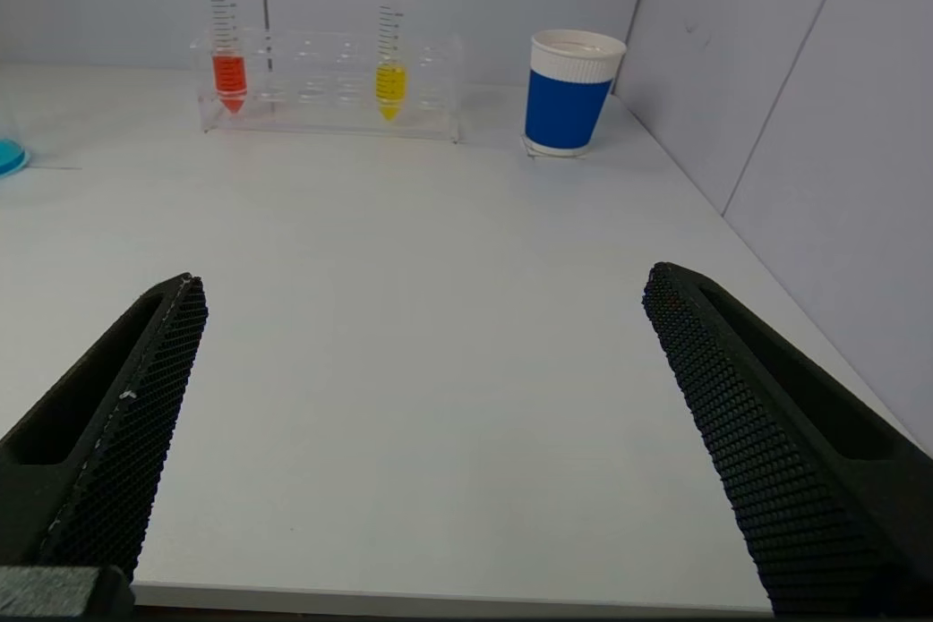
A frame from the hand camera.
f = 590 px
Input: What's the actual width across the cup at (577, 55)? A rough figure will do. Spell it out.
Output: six centimetres
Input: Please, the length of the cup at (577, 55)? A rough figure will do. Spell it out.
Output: eleven centimetres
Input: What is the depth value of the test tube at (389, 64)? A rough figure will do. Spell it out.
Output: fifty-one centimetres
